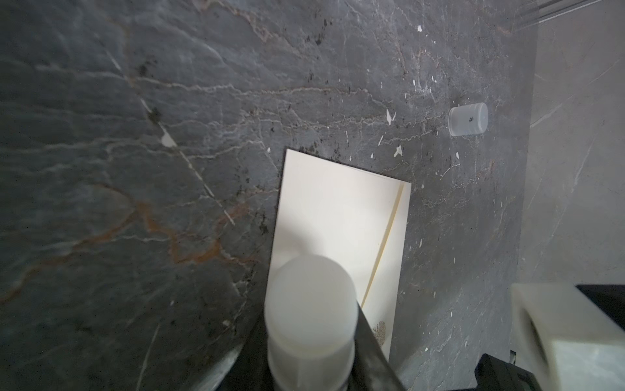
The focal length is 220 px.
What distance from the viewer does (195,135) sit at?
76 mm

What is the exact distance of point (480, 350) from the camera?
319 mm

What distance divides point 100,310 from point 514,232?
0.58 metres

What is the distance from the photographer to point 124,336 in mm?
68

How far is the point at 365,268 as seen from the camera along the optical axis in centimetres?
13.8

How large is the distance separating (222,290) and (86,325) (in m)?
0.04

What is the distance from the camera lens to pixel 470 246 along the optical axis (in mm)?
266

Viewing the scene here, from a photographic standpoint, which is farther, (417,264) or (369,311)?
(417,264)

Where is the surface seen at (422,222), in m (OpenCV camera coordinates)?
(0.093, 0.030, 0.185)

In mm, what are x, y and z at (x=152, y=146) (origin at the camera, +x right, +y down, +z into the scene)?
(-51, -12, 69)

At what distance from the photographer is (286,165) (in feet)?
0.33

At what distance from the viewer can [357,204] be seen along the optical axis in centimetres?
13.1

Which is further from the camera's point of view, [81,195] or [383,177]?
[383,177]

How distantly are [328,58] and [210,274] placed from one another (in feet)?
0.35

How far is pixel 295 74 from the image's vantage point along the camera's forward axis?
0.329 ft

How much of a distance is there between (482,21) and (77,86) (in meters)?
0.36
